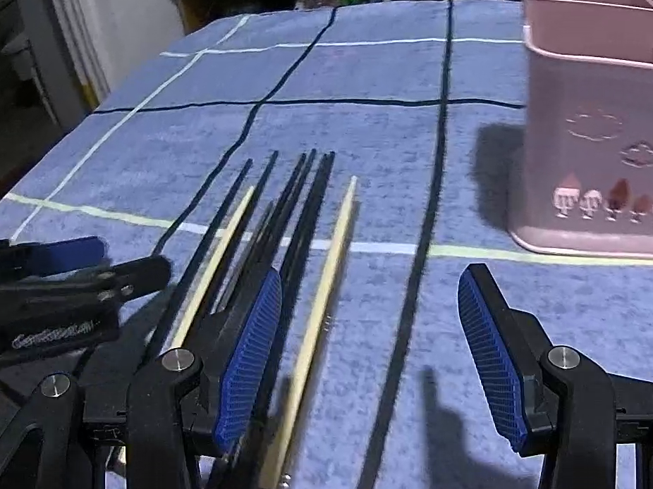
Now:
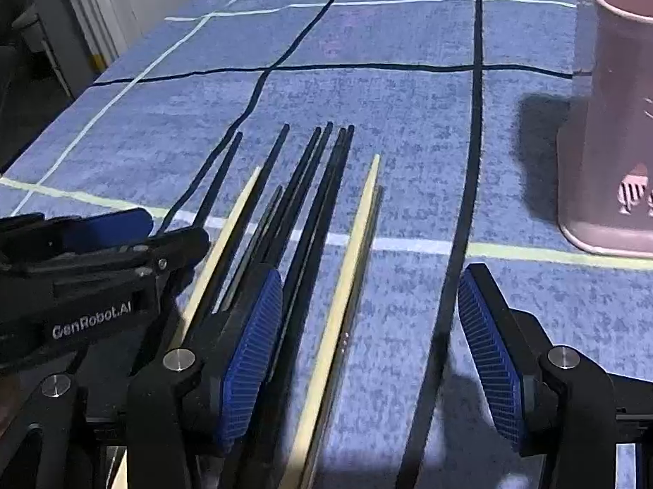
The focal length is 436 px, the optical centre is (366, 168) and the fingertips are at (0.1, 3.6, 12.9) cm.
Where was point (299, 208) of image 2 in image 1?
[288, 219]
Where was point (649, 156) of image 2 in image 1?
[578, 167]
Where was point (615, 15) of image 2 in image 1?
[541, 56]
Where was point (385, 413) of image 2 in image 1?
[361, 378]
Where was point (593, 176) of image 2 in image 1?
[533, 188]
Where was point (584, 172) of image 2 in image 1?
[526, 185]
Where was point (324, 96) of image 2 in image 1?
[309, 128]
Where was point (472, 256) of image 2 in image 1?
[434, 255]
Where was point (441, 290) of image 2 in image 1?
[407, 282]
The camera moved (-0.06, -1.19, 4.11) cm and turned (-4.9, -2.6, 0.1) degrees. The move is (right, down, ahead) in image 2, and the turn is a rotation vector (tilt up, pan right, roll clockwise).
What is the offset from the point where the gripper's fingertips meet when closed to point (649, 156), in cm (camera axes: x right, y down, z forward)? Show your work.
In image 1: (578, 167)
Lens distortion: too large to triangulate
Depth ~ 14.0 cm
Right of the camera ~ 10.8 cm
Down from the camera ~ -0.5 cm
Offset = (right, down, depth) - fingertips = (10.8, -0.5, 14.0) - (0.1, 3.6, 12.9) = (10.7, -4.1, 1.1) cm
Is that point where the fingertips would close? no
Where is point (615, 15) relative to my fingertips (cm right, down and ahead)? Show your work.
In image 1: (541, 56)
Lens distortion: too large to triangulate
Depth ~ 11.4 cm
Right of the camera ~ 7.8 cm
Down from the camera ~ -4.8 cm
Offset = (right, down, depth) - fingertips = (7.8, -4.8, 11.4) - (0.1, 3.6, 12.9) = (7.7, -8.4, -1.5) cm
Is that point where the fingertips would close? no
